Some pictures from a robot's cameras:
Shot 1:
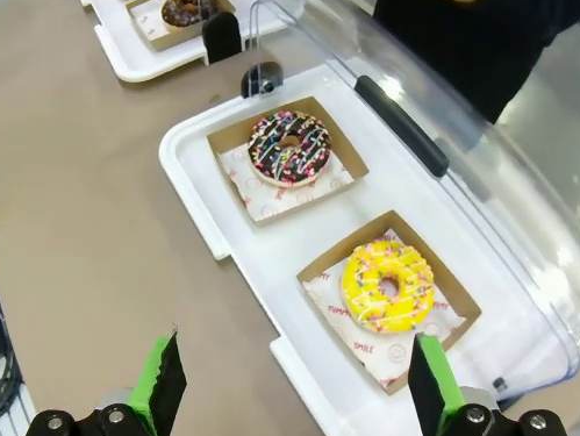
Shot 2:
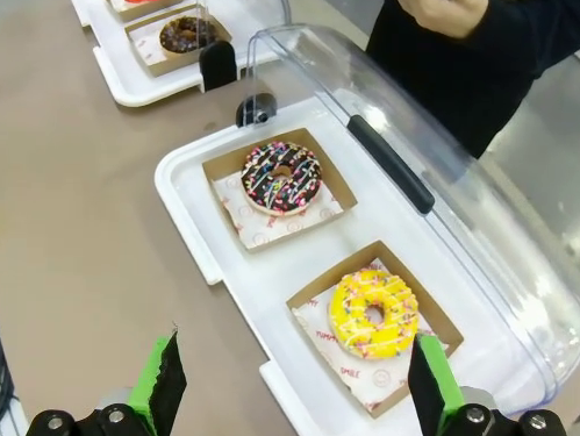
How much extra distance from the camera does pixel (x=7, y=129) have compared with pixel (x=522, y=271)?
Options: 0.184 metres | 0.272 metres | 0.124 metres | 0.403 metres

0.272 metres

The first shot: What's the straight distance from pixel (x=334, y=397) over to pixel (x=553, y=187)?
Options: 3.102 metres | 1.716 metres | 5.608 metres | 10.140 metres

1.716 metres

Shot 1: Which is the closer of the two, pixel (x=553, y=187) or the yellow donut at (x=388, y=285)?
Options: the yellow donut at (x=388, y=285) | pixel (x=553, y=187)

the yellow donut at (x=388, y=285)

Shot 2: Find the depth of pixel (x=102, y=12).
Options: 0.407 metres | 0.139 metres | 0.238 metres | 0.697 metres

0.697 metres

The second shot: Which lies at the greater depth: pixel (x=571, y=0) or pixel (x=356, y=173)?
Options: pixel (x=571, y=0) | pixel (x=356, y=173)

pixel (x=356, y=173)

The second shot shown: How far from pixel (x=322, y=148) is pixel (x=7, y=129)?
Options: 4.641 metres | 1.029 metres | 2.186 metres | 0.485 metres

0.485 metres

